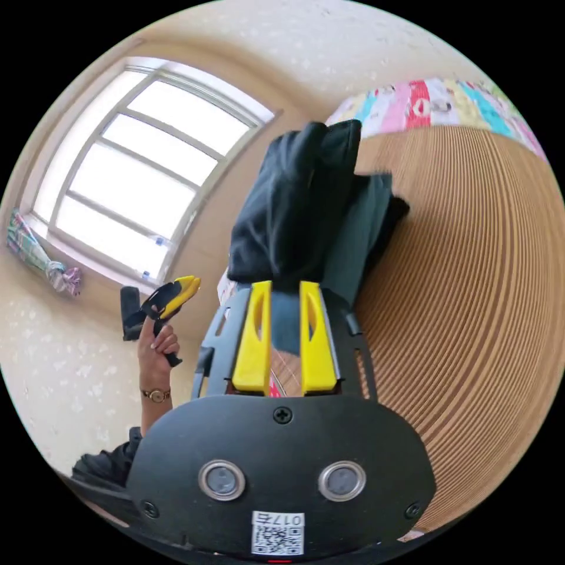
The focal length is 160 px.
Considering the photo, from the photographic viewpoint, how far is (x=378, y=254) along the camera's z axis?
190 mm

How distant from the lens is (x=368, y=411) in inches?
1.64

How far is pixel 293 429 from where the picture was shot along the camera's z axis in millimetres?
39

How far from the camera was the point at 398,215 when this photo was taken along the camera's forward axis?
18.0cm

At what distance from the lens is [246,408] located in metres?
0.045

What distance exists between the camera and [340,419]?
0.134 ft

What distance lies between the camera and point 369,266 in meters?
0.195

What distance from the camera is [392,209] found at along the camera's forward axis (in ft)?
0.601
